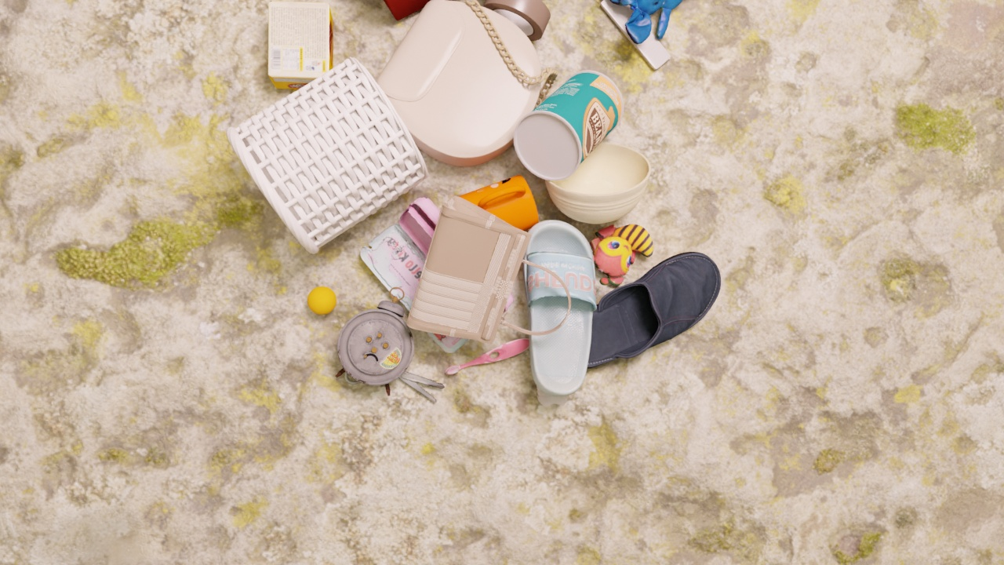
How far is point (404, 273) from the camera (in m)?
0.962
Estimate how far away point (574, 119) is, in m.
0.944
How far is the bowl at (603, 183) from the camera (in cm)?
102.3
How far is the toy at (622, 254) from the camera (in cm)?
106.1
